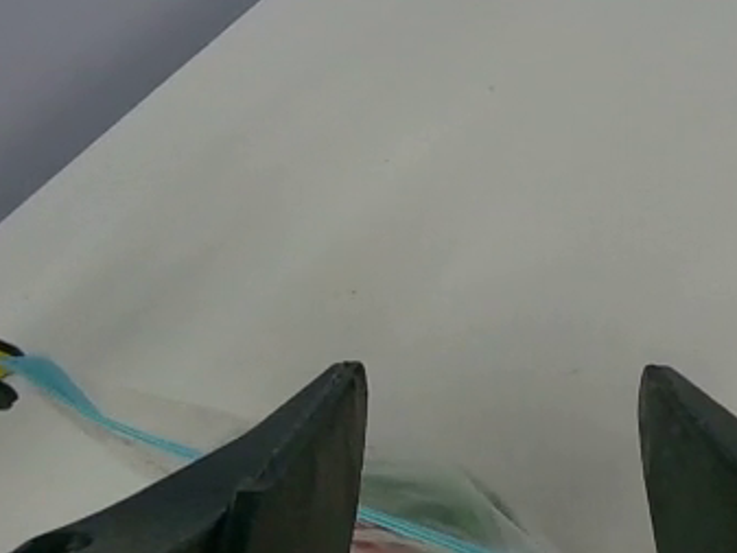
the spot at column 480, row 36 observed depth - 0.646 m.
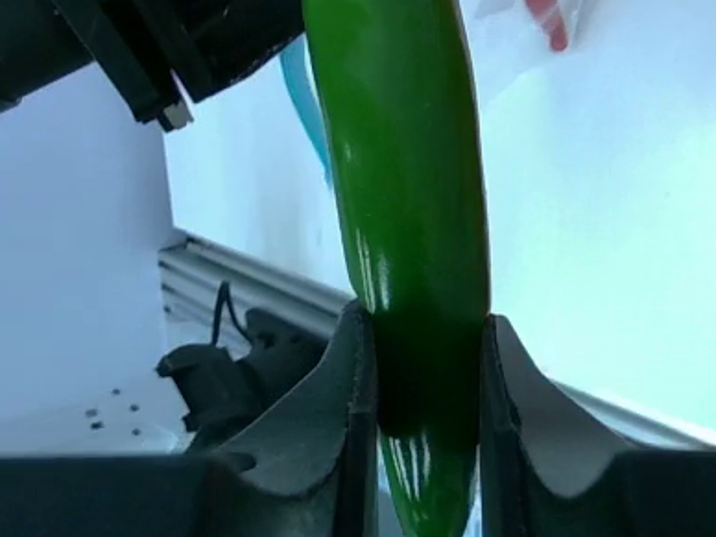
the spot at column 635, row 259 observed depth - 0.389 m.
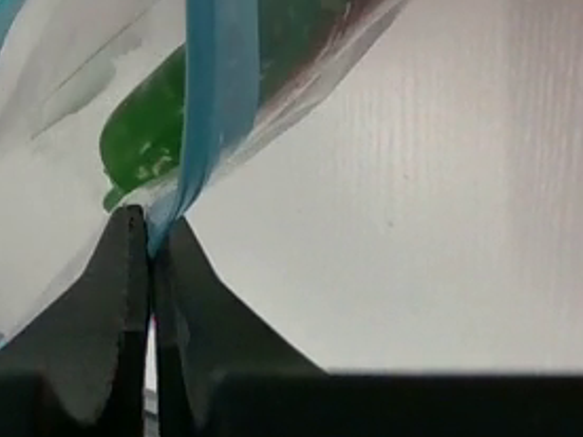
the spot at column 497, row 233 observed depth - 0.310 m.
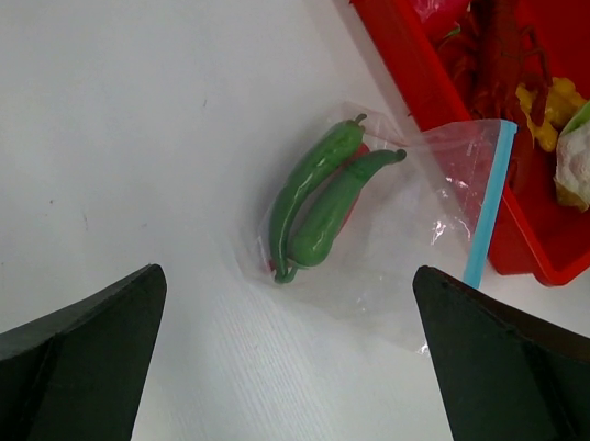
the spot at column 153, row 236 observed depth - 0.370 m.
